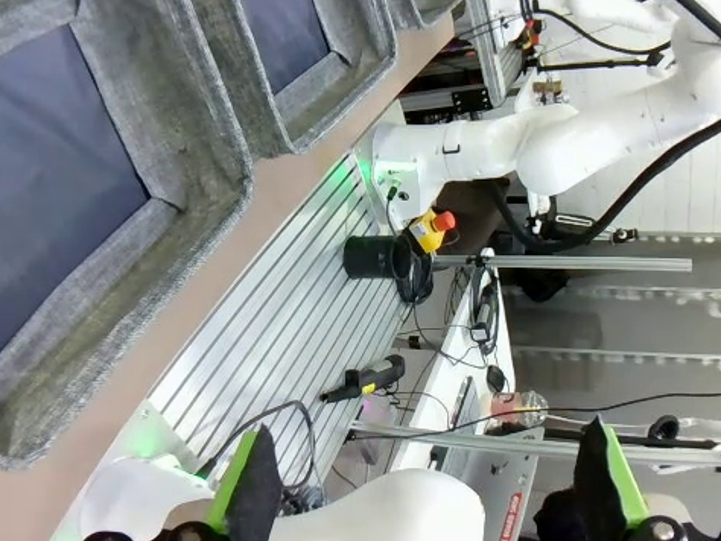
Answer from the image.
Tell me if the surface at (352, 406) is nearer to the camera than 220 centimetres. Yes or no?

Yes

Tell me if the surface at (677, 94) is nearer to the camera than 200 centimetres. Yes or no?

Yes

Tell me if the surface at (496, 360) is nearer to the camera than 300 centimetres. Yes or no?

Yes

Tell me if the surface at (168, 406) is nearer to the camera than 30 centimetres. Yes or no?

No

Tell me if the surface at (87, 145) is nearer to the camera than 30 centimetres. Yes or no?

No

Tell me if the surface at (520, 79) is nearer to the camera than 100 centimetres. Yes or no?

No

